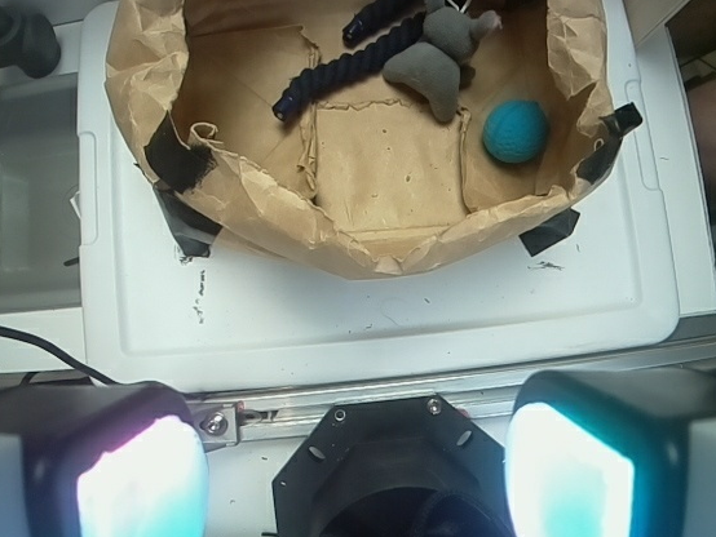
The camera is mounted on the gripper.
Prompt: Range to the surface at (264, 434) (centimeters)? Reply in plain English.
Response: The range from the camera to the surface at (264, 434) is 28.2 centimeters.

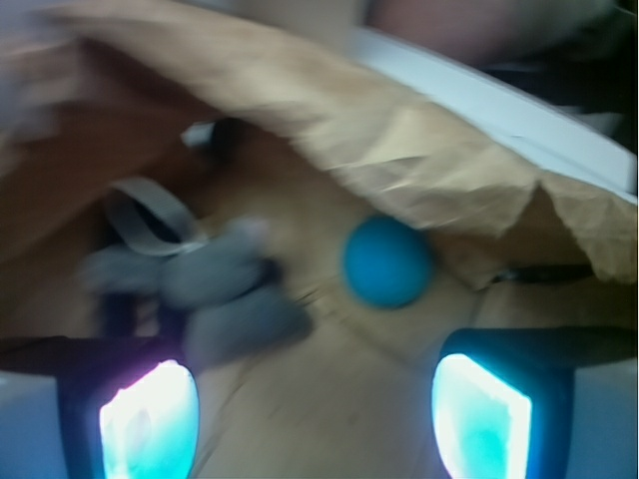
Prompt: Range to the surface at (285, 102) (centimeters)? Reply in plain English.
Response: The range from the camera to the surface at (285, 102) is 6.5 centimeters.

